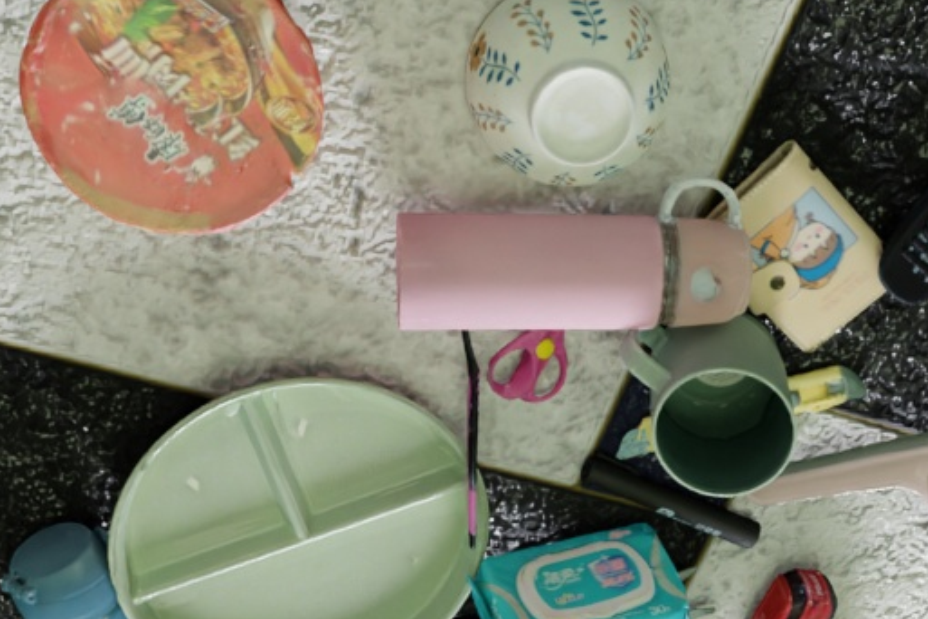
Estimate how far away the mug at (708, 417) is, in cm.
98.4
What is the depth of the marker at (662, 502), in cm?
108.6
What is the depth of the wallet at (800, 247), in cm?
100.0
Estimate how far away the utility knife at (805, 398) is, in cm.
106.2
